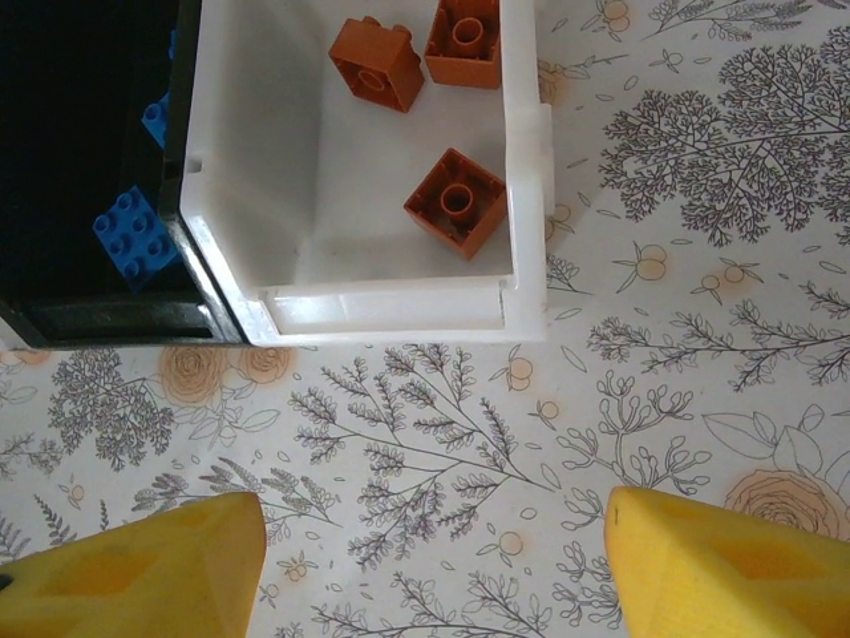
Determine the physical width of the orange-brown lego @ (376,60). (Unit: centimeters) 4.2
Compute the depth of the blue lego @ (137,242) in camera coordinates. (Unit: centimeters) 25.0
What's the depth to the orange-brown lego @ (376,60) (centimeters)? 21.9
